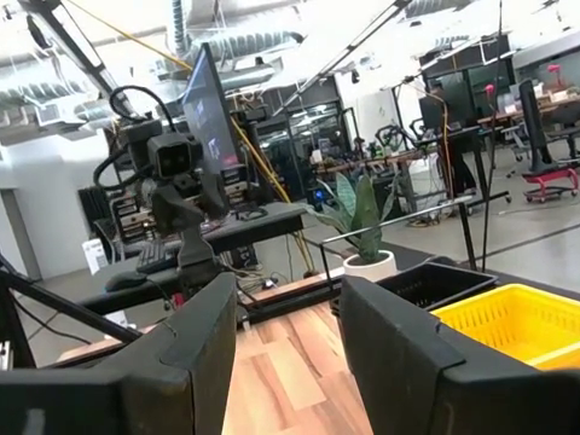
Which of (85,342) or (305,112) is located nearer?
(85,342)

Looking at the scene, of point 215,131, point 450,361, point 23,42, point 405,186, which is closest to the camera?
point 450,361

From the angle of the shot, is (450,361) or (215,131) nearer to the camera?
(450,361)

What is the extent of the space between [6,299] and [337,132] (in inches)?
188.64

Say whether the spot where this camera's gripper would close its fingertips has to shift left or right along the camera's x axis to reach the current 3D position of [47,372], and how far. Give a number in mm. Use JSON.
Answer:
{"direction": "left", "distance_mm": 22}

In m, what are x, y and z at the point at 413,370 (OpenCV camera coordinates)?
(0.021, 0.026, 0.069)

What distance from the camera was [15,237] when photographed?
4.59 metres

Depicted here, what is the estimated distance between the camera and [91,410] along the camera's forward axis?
0.109ft

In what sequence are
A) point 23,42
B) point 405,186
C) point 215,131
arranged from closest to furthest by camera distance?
point 215,131, point 23,42, point 405,186

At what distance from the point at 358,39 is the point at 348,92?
62.9cm

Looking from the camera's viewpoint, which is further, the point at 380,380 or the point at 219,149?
the point at 219,149

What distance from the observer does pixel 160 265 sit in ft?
3.67

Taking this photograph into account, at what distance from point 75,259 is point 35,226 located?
2.135 feet

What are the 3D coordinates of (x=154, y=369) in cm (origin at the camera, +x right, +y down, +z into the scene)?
(-2.0, 2.2, 5.5)

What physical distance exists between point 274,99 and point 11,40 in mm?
2900

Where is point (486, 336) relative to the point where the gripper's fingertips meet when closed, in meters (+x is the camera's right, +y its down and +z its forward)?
(0.216, 0.113, 0.341)

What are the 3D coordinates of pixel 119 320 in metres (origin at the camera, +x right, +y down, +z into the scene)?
(-0.462, 0.279, 1.017)

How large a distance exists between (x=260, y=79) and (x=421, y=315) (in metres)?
5.21

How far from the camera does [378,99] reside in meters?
5.03

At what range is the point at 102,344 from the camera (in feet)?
2.65

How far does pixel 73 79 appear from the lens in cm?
385.3

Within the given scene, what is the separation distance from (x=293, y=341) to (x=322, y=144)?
4.61 m

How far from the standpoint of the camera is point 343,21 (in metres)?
4.61

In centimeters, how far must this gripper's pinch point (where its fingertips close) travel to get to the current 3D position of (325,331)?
58.9

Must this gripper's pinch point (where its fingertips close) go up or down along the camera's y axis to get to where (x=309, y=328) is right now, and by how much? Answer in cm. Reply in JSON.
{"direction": "down", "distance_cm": 17.5}

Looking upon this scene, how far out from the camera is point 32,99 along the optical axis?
12.750ft

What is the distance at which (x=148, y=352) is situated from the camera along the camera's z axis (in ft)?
0.20
